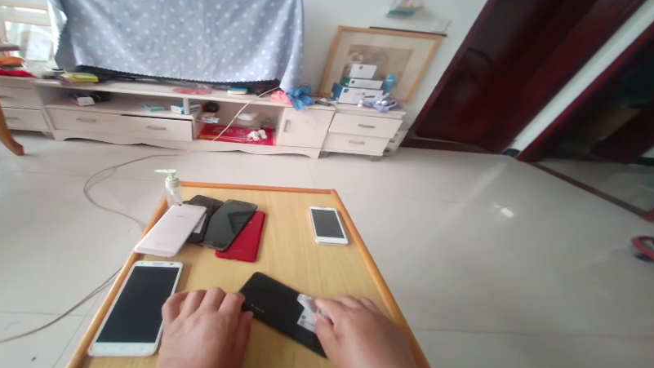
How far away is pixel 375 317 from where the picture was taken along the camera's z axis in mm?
350

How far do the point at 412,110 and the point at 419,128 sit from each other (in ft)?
0.94

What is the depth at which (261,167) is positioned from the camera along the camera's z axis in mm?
1951

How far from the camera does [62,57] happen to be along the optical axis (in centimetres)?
115.0

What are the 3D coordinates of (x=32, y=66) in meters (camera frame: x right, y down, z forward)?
(-1.940, -1.036, 1.231)

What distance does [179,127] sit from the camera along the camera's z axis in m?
1.49

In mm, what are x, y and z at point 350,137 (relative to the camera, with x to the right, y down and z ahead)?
(153, -439, 1905)

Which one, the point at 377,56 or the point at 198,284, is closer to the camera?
the point at 198,284

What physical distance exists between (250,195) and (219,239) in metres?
0.19

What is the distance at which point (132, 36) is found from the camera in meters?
1.17

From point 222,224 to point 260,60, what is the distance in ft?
4.83

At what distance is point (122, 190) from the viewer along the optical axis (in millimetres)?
1514

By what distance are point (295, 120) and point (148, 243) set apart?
141.1cm

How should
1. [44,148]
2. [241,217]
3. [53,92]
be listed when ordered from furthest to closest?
1. [44,148]
2. [53,92]
3. [241,217]

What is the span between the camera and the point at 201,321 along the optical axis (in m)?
0.30

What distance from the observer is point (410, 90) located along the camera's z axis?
2.16m

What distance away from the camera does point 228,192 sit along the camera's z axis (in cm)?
61.6

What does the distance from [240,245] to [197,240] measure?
0.08 metres

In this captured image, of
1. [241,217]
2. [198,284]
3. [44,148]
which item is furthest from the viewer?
[44,148]

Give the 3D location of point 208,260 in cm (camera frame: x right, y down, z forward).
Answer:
(-20.6, 17.9, 43.9)

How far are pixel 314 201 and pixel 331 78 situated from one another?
5.361 feet
